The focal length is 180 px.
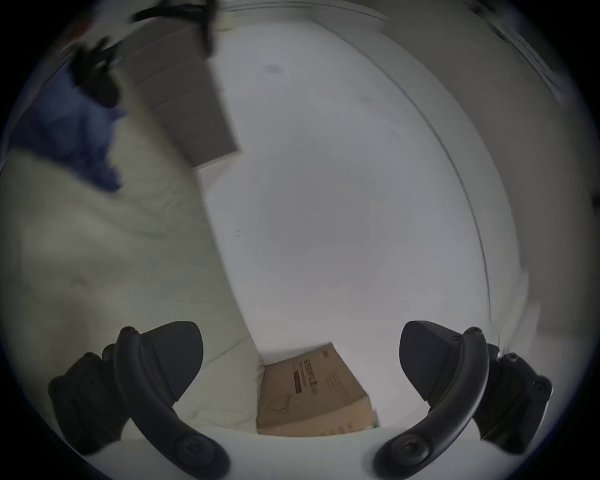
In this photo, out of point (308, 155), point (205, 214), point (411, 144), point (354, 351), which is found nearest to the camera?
point (205, 214)

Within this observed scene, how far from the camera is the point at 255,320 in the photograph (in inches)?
42.02

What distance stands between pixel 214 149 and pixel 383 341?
6.105ft

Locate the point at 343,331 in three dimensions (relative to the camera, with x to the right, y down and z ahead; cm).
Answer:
(31.0, 64.7, 112.8)

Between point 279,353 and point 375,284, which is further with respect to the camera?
point 375,284

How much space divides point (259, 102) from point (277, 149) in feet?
1.976

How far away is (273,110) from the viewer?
130.4 cm

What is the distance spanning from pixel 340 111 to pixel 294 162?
81.1 centimetres

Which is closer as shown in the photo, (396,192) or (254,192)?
(254,192)

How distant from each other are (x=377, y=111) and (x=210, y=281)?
7.139 feet

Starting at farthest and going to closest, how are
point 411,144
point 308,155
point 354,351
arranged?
point 411,144 → point 308,155 → point 354,351

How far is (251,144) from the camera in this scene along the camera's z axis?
1.230m

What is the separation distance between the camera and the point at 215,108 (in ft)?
2.254

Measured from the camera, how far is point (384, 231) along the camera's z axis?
127.9cm

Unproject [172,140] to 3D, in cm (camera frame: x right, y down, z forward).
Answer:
(-65.4, -51.1, 65.9)

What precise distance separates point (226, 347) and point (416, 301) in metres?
1.405

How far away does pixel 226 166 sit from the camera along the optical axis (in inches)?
46.29

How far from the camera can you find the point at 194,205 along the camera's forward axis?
847 millimetres

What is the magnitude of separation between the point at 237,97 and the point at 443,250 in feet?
8.056

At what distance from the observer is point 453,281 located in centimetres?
129.2

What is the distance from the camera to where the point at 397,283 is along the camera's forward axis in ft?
4.013

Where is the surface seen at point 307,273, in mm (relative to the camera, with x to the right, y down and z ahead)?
(54, 220, 1162)

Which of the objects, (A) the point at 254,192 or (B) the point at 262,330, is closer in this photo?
(B) the point at 262,330
